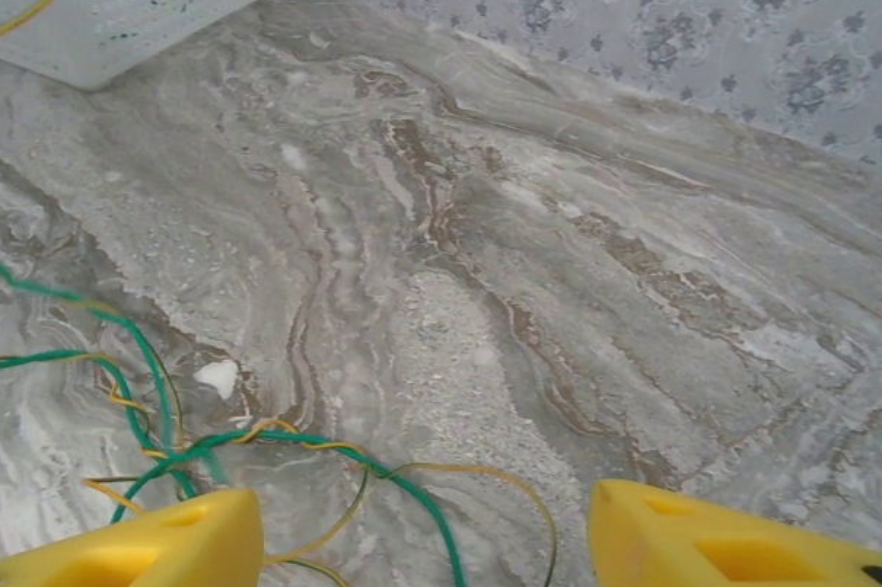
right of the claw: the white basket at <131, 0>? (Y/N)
N
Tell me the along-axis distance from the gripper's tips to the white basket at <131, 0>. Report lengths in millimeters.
382 mm along the approach axis.
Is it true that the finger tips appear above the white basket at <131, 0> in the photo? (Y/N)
N.
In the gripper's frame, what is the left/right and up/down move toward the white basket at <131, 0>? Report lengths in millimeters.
It's 202 mm to the left and 91 mm up in the gripper's frame.
